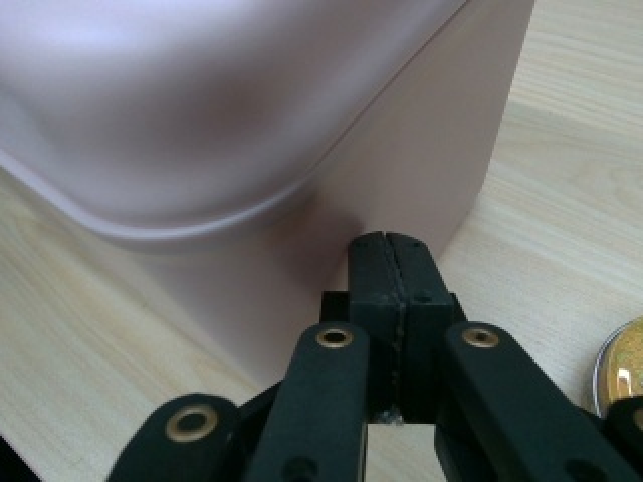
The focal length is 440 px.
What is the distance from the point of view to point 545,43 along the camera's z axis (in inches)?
11.20

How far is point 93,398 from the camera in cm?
18.2

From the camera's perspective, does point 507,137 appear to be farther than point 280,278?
Yes

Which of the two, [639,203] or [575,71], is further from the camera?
[575,71]

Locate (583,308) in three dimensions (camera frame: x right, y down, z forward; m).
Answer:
(0.111, 0.028, 0.178)

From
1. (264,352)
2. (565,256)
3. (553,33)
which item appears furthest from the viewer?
(553,33)

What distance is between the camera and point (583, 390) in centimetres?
16.0

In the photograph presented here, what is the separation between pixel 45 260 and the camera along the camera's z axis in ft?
0.74

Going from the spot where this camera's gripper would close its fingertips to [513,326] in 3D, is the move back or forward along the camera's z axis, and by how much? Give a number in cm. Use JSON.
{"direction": "forward", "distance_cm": 6.5}

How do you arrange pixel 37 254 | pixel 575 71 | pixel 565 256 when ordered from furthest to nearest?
pixel 575 71, pixel 37 254, pixel 565 256

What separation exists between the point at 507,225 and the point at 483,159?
0.134ft

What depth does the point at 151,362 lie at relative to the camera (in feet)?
0.62

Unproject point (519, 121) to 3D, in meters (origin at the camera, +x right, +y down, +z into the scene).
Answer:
(0.114, -0.069, 0.245)

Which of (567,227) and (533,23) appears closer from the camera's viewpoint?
(567,227)

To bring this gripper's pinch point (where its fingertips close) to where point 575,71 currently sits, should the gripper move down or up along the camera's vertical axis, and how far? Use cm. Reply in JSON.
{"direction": "up", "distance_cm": 11.5}

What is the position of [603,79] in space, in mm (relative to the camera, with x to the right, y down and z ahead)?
(173, -99, 257)

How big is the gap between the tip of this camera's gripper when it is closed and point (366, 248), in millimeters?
17

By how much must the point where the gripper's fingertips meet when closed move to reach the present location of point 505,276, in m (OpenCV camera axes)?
(0.067, 0.007, 0.079)

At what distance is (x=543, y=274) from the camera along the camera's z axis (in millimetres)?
189

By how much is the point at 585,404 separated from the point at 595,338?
0.03 meters

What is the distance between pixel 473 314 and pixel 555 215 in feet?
0.23

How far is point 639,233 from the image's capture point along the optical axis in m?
0.19

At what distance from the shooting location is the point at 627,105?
242mm

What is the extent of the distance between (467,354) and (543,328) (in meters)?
0.13

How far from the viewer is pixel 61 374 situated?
0.623 ft

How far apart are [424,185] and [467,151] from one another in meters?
0.04
